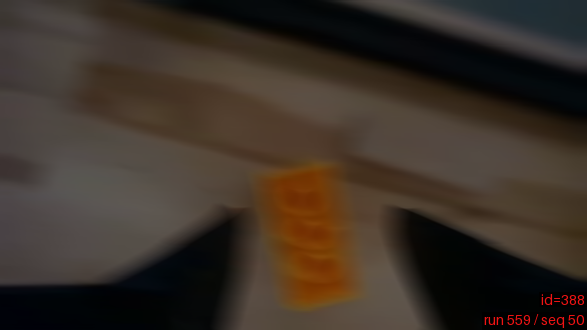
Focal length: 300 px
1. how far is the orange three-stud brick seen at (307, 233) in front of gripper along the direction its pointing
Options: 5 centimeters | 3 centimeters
3 centimeters
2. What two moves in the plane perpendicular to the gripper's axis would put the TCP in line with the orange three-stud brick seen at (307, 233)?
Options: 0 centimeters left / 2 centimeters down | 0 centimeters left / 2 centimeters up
0 centimeters left / 2 centimeters down
